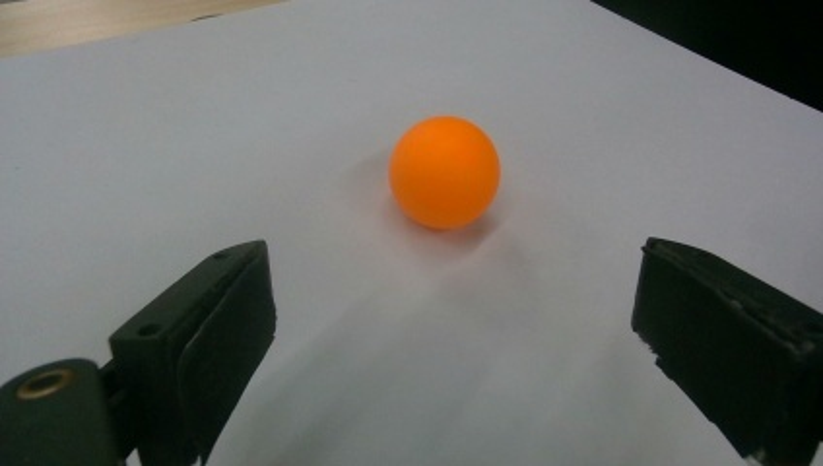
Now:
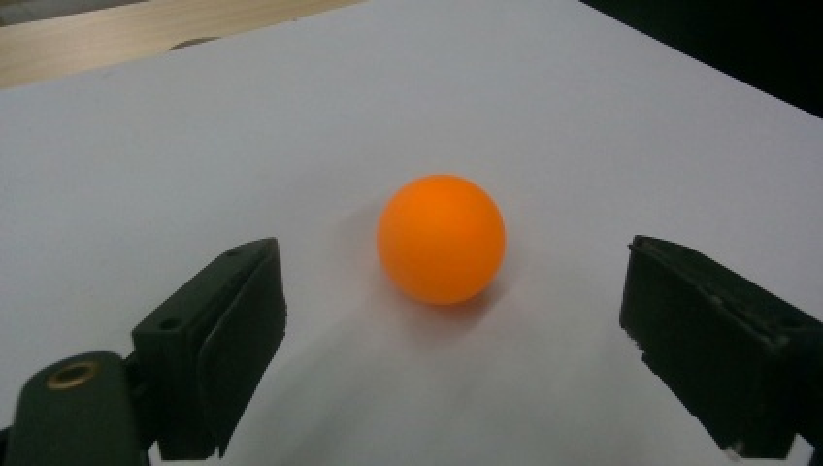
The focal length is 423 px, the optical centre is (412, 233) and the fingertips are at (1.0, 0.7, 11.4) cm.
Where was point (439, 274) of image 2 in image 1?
[443, 198]
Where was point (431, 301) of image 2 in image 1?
[435, 226]
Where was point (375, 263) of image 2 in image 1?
[386, 196]
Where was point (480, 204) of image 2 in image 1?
[478, 141]
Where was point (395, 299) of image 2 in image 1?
[402, 230]
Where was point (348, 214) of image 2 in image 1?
[358, 163]
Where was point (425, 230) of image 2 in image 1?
[431, 160]
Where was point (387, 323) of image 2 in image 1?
[396, 248]
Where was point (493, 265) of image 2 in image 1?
[490, 192]
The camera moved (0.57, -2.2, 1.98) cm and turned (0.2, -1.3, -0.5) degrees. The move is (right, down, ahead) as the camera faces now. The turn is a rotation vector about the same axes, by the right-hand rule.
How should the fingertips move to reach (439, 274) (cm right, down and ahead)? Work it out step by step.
In image 1: (443, 198)
Lens distortion: small
Corrected for the turn = (443, 198) rotated by (-0.2, 1.3, 0.5) degrees = (453, 200)
Parallax in y = 200 − 274 = -74 px
Pixels from centre = 200 − 233 = -33 px
Depth = (focal length × move down − pixels from centre × move ahead) ÷ parallax = (423 × (-2.2) − (-33) × 1.98) ÷ (-74) = (-930.6 − (-65.34)) ÷ (-74) = -865.26 ÷ (-74) = 11.7 cm
Right of the camera = (x − centre x) × depth ÷ focal length = (439 − 412) × 11.7 ÷ 423 = 0.7 cm
Down from the camera = (y − centre y) × depth ÷ focal length = (274 − 233) × 11.7 ÷ 423 = 1.1 cm
Offset = (right, down, depth) − fingertips = (0.7, 1.1, 11.7) − (1.0, 0.7, 11.4) = (-0.3, 0.4, 0.3) cm
Between the fingers? yes
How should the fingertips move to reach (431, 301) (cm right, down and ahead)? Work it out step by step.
In image 1: (435, 226)
Lens distortion: small
Corrected for the turn = (435, 226) rotated by (-0.2, 1.3, 0.5) degrees = (445, 228)
Parallax in y = 228 − 301 = -73 px
Pixels from centre = 228 − 233 = -5 px
Depth = (focal length × move down − pixels from centre × move ahead) ÷ parallax = (423 × (-2.2) − (-5) × 1.98) ÷ (-73) = (-930.6 − (-9.9)) ÷ (-73) = -920.7 ÷ (-73) = 12.6 cm
Right of the camera = (x − centre x) × depth ÷ focal length = (431 − 412) × 12.6 ÷ 423 = 0.6 cm
Down from the camera = (y − centre y) × depth ÷ focal length = (301 − 233) × 12.6 ÷ 423 = 2.0 cm
Offset = (right, down, depth) − fingertips = (0.6, 2.0, 12.6) − (1.0, 0.7, 11.4) = (-0.4, 1.3, 1.2) cm
Between the fingers? maybe
